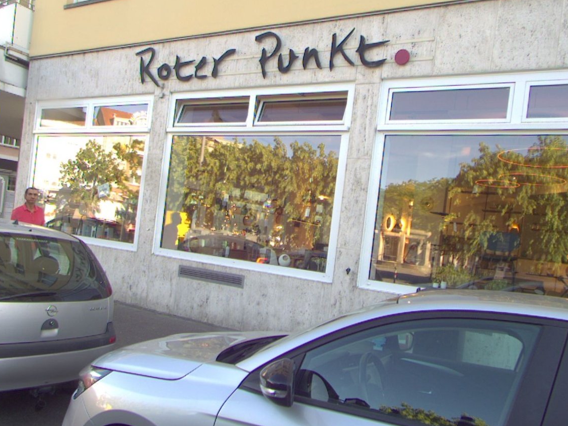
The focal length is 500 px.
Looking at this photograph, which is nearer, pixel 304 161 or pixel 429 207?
pixel 429 207

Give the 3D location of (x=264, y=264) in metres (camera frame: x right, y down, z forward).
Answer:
(-0.31, 0.76, 7.55)

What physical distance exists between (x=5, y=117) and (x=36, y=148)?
138 inches

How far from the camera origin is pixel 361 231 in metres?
6.47

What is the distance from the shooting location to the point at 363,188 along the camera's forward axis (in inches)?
255

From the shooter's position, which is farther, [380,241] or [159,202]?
[159,202]

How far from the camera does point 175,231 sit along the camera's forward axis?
337 inches

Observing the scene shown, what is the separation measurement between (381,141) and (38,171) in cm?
727

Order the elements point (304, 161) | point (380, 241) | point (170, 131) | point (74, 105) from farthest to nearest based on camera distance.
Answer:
point (304, 161) → point (74, 105) → point (170, 131) → point (380, 241)

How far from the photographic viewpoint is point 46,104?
9.98 metres

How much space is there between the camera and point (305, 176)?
1260 cm

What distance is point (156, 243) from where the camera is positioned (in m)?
8.18

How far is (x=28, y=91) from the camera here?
1020 centimetres

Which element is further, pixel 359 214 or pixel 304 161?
pixel 304 161

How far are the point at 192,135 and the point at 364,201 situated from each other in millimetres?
3147

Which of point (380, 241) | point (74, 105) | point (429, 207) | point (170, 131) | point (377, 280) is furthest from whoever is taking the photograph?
point (429, 207)

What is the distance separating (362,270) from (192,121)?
415cm

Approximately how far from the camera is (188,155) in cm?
873

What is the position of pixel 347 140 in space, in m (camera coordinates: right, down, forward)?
(0.84, -0.92, 6.71)

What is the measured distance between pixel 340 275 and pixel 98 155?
737 centimetres

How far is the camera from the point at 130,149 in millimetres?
15660

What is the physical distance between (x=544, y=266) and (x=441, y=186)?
19.9ft

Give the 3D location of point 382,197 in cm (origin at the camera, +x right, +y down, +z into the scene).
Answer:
(131, -19, 671)
